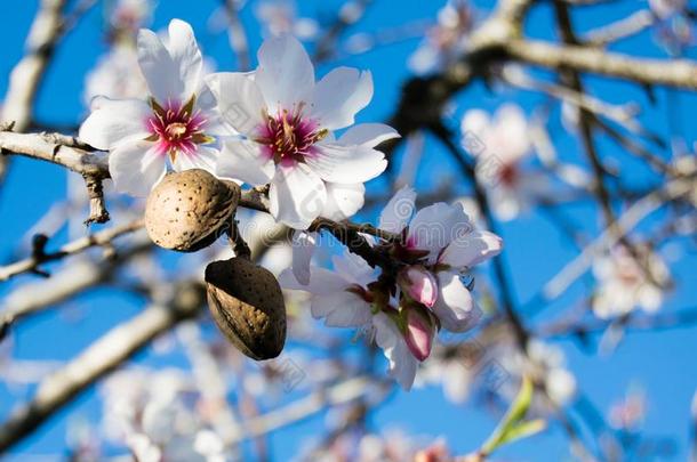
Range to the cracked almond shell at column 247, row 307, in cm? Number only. 32.4
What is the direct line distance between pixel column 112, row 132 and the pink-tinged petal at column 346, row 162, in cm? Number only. 6.9
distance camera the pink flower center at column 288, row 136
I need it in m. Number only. 0.341
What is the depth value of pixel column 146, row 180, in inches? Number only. 13.4
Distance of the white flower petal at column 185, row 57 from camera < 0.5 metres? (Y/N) Y
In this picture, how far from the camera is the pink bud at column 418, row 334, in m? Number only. 0.347
